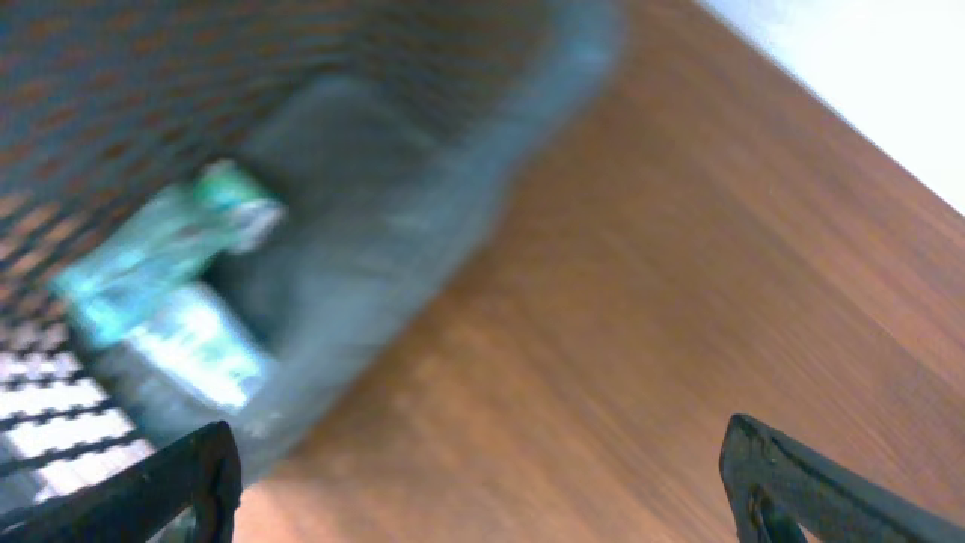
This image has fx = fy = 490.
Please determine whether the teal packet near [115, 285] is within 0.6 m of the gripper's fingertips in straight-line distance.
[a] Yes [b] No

a

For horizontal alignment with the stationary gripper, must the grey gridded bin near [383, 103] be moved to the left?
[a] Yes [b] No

b

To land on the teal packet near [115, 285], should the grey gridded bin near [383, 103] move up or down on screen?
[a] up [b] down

b

